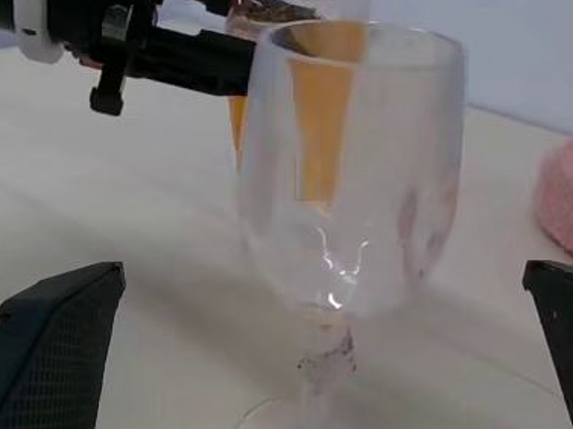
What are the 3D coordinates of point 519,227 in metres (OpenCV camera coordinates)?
(0.173, 0.010, 0.452)

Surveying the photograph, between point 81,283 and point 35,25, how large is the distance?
17.9 cm

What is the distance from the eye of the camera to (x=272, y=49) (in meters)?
0.171

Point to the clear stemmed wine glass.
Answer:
(350, 192)

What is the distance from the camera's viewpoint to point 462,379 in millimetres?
305

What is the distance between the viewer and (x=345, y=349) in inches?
8.81

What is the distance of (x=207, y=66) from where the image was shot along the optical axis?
23.2 centimetres

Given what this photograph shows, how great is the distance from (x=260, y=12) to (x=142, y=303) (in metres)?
0.174

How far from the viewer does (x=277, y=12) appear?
238 millimetres

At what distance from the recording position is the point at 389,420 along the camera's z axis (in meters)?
0.277

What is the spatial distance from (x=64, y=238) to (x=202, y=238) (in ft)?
0.294

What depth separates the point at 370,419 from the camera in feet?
0.909

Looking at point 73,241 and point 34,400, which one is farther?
point 73,241

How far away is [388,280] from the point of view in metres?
0.184

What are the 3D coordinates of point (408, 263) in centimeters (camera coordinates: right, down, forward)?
(3.7, 1.5, 18.4)
